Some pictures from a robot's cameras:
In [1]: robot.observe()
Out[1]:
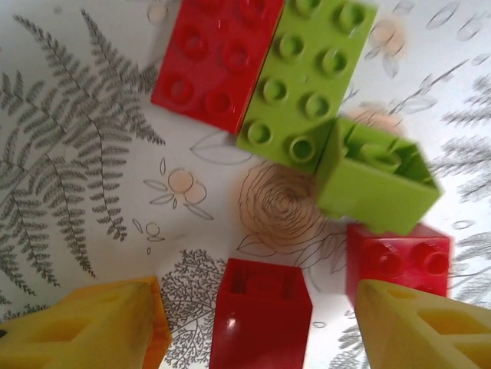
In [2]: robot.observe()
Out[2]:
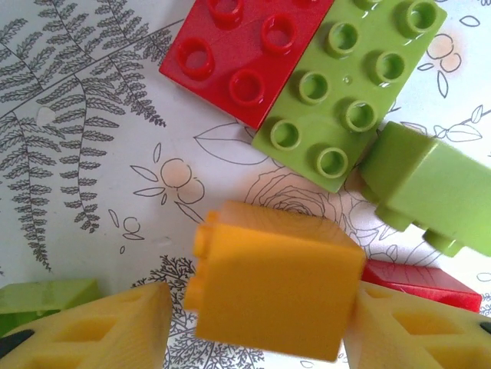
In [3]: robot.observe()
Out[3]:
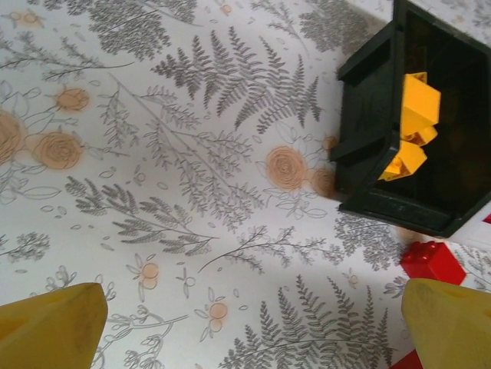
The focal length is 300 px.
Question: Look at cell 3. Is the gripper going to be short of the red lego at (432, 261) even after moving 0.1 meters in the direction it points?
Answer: yes

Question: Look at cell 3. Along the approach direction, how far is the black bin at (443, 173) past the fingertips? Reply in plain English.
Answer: Around 0.194 meters to go.

